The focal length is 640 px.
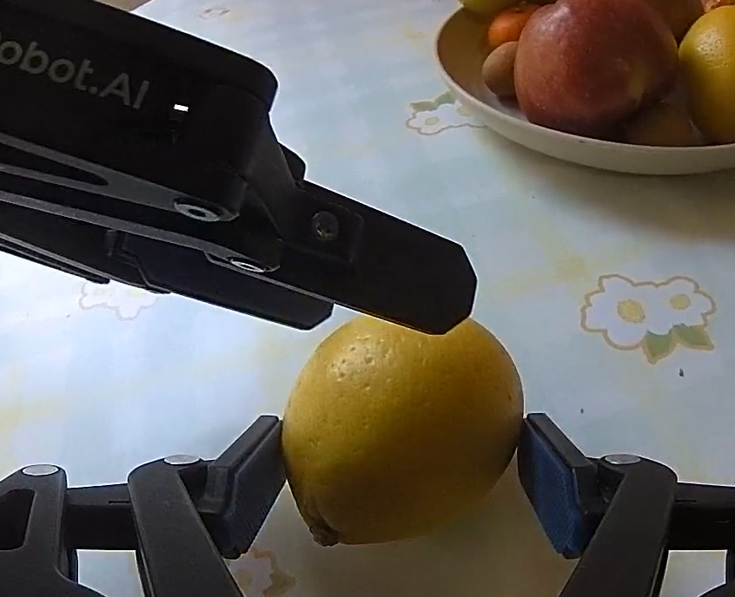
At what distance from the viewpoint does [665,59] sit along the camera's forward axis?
0.218 m

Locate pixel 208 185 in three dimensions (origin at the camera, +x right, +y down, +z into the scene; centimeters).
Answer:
(-2.0, -1.4, 7.8)

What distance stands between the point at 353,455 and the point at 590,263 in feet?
0.445

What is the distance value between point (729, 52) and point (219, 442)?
0.237 m

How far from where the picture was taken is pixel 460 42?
1.034 ft

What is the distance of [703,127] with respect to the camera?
0.236 metres

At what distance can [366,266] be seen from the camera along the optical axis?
0.112m

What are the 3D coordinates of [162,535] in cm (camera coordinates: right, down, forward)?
(-2.6, 3.0, 7.7)

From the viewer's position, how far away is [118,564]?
0.155 metres

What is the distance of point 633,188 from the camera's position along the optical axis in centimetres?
24.4

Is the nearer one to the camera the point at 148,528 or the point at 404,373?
the point at 148,528

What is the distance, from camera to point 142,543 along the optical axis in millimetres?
74

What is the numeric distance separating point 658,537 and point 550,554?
9.2 centimetres

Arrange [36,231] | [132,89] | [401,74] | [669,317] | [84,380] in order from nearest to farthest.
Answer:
[132,89] < [36,231] < [669,317] < [84,380] < [401,74]

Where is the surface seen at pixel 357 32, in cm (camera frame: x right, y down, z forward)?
(-0.8, -16.8, 38.9)

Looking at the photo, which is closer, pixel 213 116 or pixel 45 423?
pixel 213 116

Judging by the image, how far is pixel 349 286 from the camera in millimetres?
113

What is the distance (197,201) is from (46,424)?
0.175 m

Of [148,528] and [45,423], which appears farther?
[45,423]

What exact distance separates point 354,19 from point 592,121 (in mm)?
233

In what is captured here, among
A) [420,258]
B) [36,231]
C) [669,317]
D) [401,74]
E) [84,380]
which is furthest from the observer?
[401,74]

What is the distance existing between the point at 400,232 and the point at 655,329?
0.121 meters

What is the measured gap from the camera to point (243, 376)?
0.703 feet
